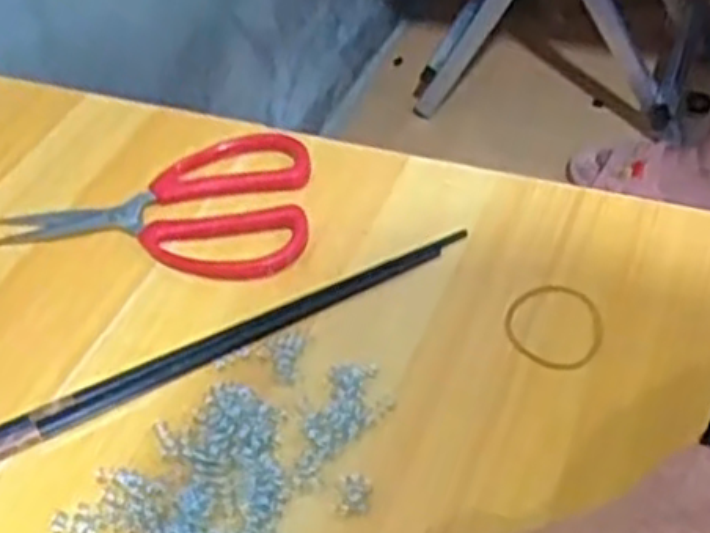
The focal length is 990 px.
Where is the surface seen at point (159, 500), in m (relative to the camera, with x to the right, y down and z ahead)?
(-0.078, 0.094, 0.405)

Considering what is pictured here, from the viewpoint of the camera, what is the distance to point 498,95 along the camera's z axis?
151.8 centimetres

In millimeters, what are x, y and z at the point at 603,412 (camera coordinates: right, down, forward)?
(107, 63, 419)

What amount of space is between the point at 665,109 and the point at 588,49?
243 mm

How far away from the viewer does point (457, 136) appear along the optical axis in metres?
1.465

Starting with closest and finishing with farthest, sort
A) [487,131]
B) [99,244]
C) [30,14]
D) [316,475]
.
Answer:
[316,475] < [99,244] < [30,14] < [487,131]

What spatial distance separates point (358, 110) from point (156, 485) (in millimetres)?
1081

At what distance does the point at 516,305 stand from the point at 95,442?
0.197 metres

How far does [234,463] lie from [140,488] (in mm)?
39

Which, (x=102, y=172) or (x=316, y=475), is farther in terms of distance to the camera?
(x=102, y=172)

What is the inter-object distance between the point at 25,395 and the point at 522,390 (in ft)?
0.724

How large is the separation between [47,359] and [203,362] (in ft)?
0.242

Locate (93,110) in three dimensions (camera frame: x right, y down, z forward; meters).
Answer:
(-0.157, -0.094, 0.615)

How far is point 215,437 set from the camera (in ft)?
1.387

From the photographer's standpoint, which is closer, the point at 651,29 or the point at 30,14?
the point at 30,14

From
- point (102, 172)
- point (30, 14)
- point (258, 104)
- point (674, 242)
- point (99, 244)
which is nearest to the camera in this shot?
point (674, 242)

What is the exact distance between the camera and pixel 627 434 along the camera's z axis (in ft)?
1.354

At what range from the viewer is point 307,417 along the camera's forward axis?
16.78 inches

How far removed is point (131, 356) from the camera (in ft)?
1.544

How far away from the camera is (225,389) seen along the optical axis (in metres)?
0.441

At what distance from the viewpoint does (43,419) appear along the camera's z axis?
440mm

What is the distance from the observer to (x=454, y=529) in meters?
0.387

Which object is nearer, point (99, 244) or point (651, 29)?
point (99, 244)
